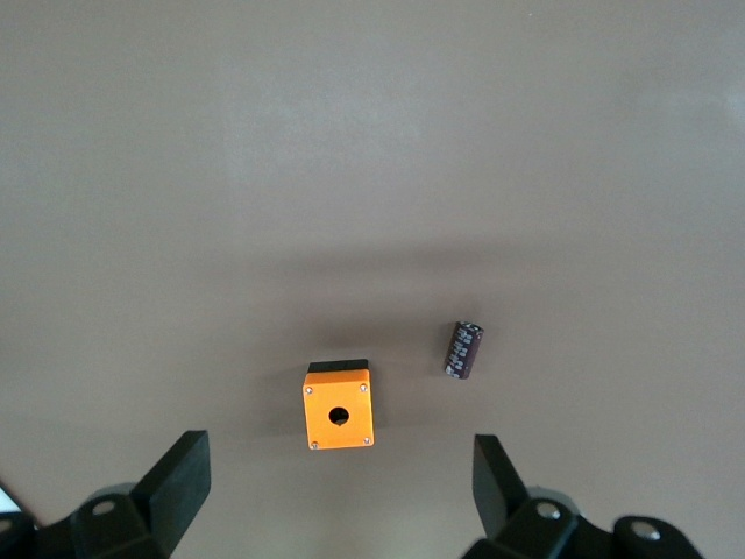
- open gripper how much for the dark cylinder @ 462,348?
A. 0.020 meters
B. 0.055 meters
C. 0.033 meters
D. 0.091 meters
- C
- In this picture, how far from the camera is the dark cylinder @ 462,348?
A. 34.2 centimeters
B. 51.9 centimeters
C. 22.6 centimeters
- B
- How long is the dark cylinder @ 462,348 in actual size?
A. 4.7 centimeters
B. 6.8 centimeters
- B
